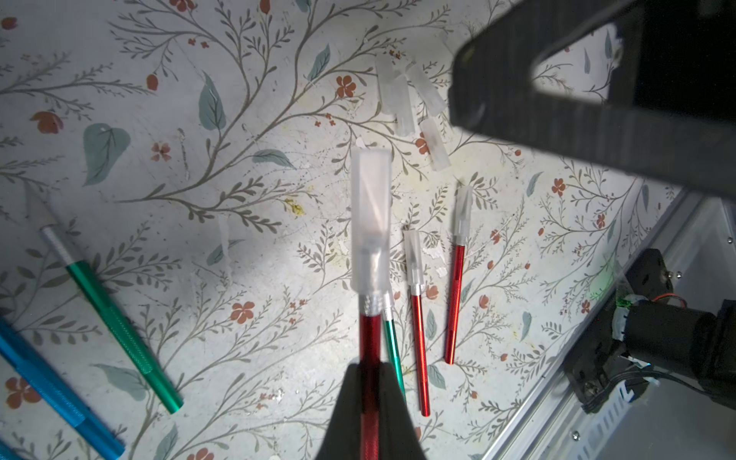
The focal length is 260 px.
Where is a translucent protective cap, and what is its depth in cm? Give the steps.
Pixel: (464, 205)
Endpoints: (459, 244), (466, 185)
Apparent size = sqrt((466 - 459)**2 + (244 - 185)**2) = 59 px
Real size ~ 4.7 cm
Depth = focal length * real size / apparent size = 260 * 4.7 / 59 = 20.7 cm
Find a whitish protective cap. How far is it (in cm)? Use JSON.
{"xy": [441, 160], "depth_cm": 20.7}
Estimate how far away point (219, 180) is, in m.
0.16
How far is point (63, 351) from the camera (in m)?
0.14
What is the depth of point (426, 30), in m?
0.21
